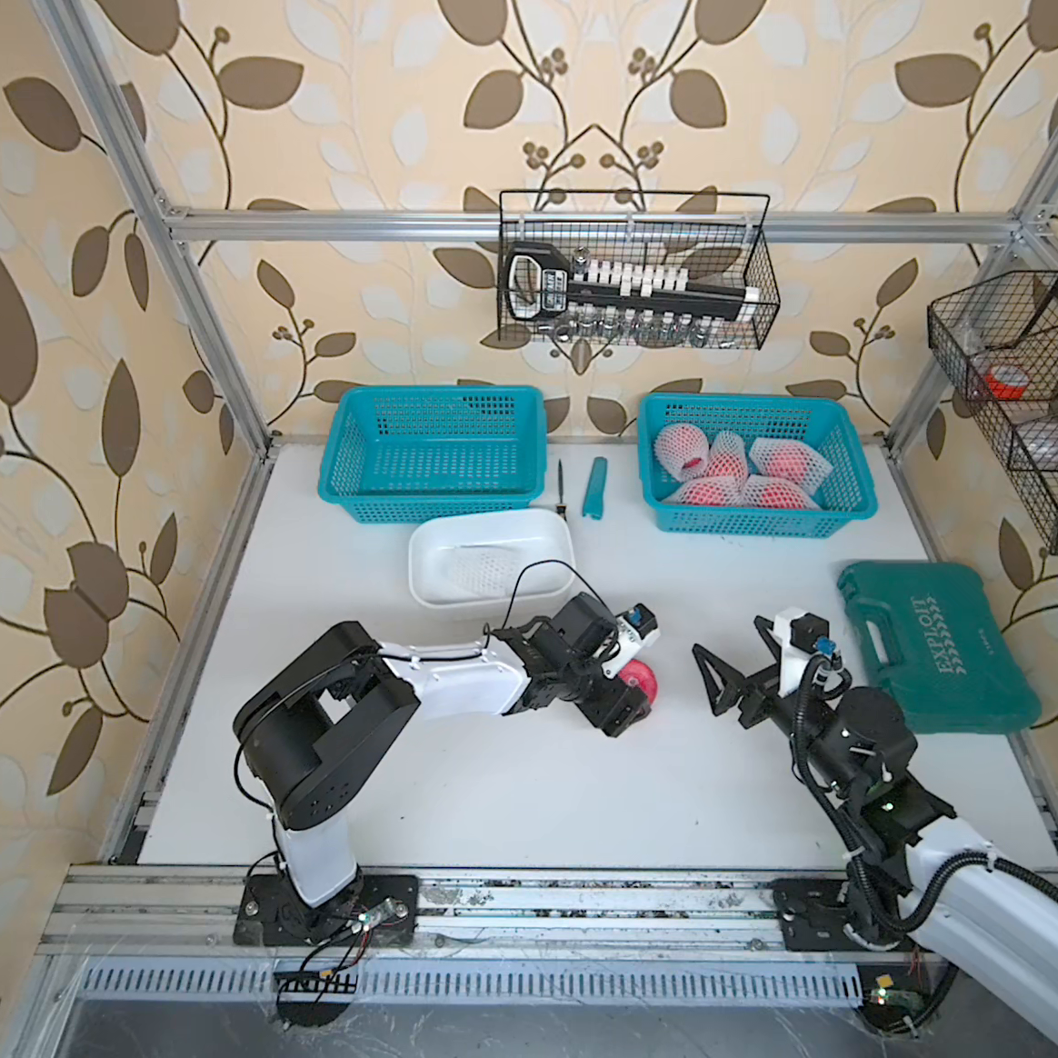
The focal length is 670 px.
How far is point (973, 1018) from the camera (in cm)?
69.3
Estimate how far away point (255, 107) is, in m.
0.850
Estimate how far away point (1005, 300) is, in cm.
96.1
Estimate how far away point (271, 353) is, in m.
1.129
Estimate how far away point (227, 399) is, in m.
1.167
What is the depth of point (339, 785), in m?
0.472
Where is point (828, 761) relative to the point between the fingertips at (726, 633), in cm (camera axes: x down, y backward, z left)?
10.6, 12.7, -6.7
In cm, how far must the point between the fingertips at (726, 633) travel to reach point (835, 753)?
18.9
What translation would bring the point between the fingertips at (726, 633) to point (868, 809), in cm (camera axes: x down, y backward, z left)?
13.7, 16.4, -8.9
